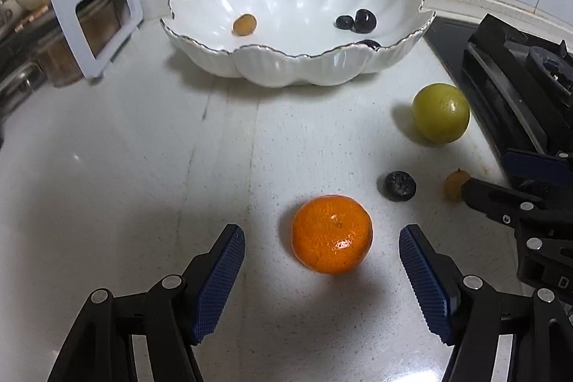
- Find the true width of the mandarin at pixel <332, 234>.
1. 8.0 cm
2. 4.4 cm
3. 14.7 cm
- 2. 4.4 cm
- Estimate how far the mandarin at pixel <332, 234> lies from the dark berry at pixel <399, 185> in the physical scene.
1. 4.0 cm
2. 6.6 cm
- 2. 6.6 cm
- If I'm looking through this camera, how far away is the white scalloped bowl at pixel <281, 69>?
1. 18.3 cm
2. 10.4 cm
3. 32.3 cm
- 1. 18.3 cm
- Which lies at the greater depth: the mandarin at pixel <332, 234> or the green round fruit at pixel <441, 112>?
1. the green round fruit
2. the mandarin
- 1. the green round fruit
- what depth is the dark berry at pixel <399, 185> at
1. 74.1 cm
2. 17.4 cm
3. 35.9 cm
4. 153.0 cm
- 2. 17.4 cm
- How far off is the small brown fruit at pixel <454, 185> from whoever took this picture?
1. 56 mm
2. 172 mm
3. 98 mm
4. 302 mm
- 2. 172 mm
